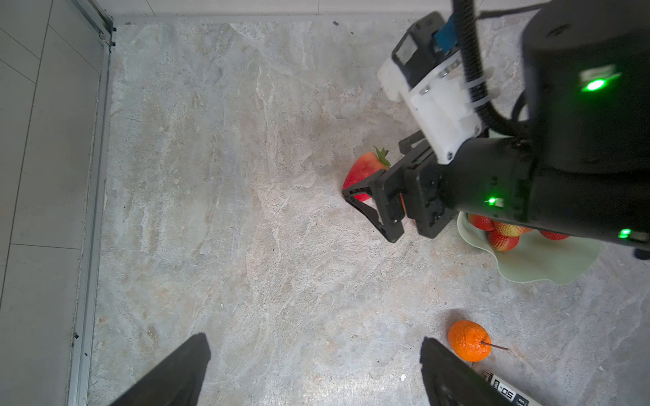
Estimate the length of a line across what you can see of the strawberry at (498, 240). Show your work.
Physical size ≈ 4.2 cm
Edges: (487, 238), (515, 245)
Apparent size = sqrt((515 - 487)^2 + (245 - 238)^2) = 29 px
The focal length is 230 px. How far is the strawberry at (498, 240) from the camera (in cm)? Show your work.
Distance from the camera = focal length * physical size / apparent size = 230 * 4.2 / 29 = 33.3 cm
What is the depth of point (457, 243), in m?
0.356
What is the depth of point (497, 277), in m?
0.351
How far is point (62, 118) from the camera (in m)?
0.329
